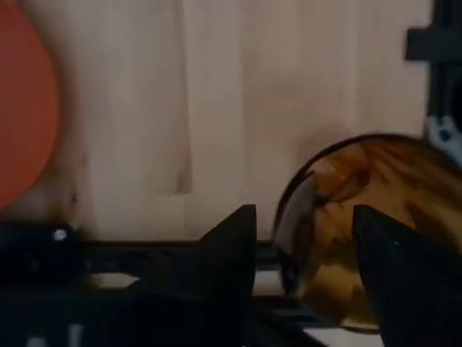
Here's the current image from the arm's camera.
what sideways move puts the gripper in line with the amber tumbler near (426, 192), in mm? right 102 mm
